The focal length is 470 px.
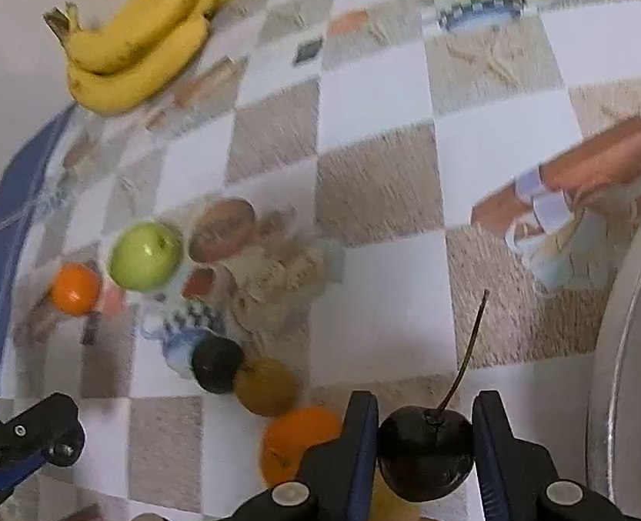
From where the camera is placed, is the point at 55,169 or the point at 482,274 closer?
the point at 482,274

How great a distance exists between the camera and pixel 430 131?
222 millimetres

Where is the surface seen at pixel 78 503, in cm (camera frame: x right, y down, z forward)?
(-17.8, 16.1, 26.8)

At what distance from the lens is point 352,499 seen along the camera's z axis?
0.263 feet

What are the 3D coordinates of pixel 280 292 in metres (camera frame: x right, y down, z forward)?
(-0.020, 0.016, 0.233)

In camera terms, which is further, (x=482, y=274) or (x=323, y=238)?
(x=323, y=238)

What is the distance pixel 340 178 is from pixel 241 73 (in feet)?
0.508

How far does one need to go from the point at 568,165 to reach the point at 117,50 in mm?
383

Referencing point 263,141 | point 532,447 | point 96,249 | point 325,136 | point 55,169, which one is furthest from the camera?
point 55,169

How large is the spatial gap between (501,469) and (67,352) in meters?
0.345

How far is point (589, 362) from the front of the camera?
0.481ft

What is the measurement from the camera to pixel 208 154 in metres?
0.312

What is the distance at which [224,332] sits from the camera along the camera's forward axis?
0.801ft

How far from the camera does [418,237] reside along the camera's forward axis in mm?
203

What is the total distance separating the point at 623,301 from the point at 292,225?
16.7cm

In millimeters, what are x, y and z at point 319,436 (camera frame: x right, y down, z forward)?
(-2, 63, 162)

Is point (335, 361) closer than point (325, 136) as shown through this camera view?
Yes

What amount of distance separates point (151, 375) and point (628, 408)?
0.810 ft

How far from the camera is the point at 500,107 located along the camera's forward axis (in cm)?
20.6

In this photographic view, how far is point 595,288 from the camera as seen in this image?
0.154 meters

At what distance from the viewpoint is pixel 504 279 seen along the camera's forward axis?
0.576ft

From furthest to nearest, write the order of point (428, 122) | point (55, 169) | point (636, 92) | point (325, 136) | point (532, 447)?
1. point (55, 169)
2. point (325, 136)
3. point (428, 122)
4. point (636, 92)
5. point (532, 447)

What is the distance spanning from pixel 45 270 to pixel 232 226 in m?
0.256
